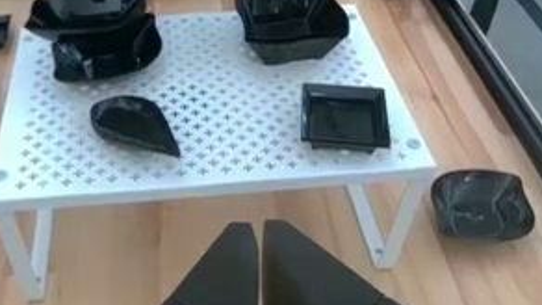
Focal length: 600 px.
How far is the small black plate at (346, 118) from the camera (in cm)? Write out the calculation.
True size: about 6.2 cm
Edges: (301, 115), (386, 120)
Apparent size = sqrt((386 - 301)^2 + (120 - 115)^2) = 85 px
Depth = focal length * true size / apparent size = 600 * 6.2 / 85 = 43.8 cm
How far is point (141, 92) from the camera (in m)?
0.485
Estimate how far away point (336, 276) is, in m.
0.081
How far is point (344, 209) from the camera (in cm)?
57.2
